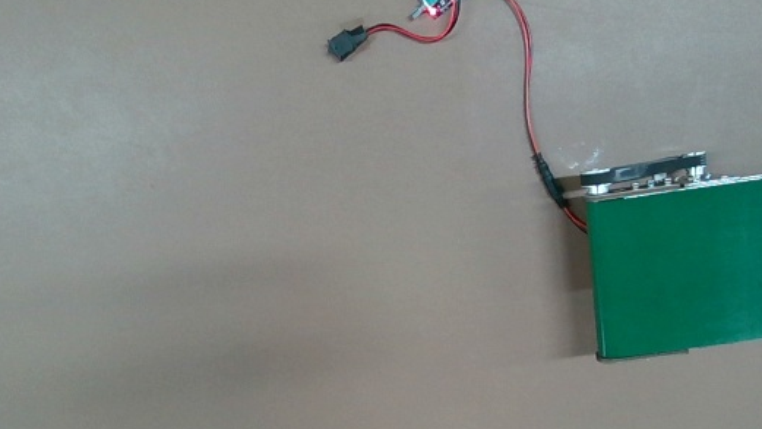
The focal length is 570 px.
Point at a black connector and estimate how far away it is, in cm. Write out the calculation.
Location: (345, 41)
Opposite edges: (332, 53), (363, 28)
Span in the image = √((363 - 332)² + (53 - 28)²) = 40 px
Actual span ≈ 3.7 cm
Distance = focal length × actual span / span in the image = 570 × 3.7 / 40 = 52.7 cm
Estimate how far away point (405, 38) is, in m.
0.537
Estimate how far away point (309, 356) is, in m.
0.603
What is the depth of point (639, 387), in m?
0.602
